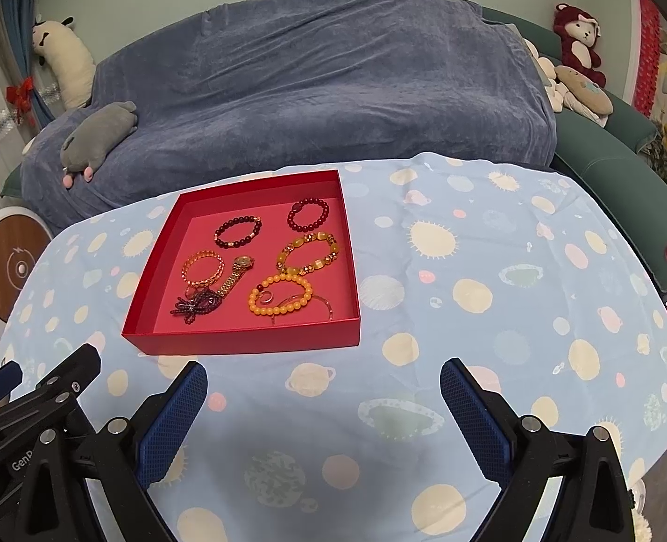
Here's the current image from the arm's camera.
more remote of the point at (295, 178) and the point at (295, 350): The point at (295, 178)
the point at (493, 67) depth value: 88 cm
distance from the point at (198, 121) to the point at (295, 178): 81 cm
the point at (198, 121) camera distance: 90 cm
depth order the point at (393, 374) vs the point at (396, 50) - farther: The point at (396, 50)
